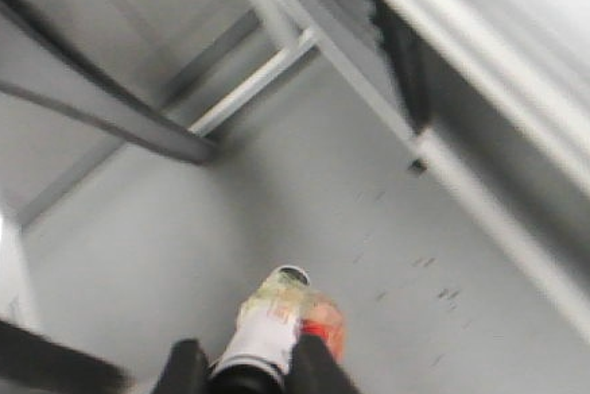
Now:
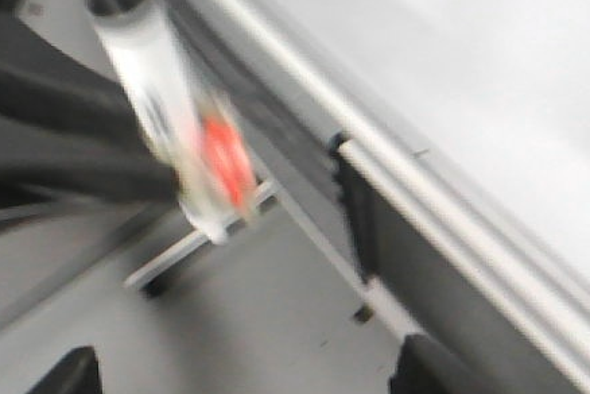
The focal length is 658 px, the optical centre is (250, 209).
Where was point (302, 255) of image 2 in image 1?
[355, 106]
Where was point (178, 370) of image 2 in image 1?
[233, 230]
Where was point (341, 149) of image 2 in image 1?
out of view
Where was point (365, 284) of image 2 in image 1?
[417, 135]
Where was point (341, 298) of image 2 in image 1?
[395, 150]
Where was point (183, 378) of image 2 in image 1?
[239, 237]
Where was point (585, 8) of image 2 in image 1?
out of view
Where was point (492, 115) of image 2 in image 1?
out of view
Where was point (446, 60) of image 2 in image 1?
out of view
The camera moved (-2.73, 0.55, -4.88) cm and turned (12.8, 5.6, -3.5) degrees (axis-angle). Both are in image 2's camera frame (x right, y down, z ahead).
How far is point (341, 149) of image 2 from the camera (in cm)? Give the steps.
Same point in image 1: out of view, so can't triangulate
Depth by eye ≈ 54.8 cm
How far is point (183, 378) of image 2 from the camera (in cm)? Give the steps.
Same point in image 1: (239, 237)
Lens distortion: small
Corrected for the turn = (239, 237) rotated by (-12.8, -5.6, 3.5) degrees = (166, 386)
Shift in x = 166 - 183 = -17 px
Pixels from centre = 166 - 250 = -84 px
Depth = (focal length * move right - pixels from centre * move ahead) / shift = (658 * (-2.73) - (-84) * (-4.88)) / (-17) = (-1796.34 - 409.92) / (-17) = -2206.26 / (-17) = 129.8 cm
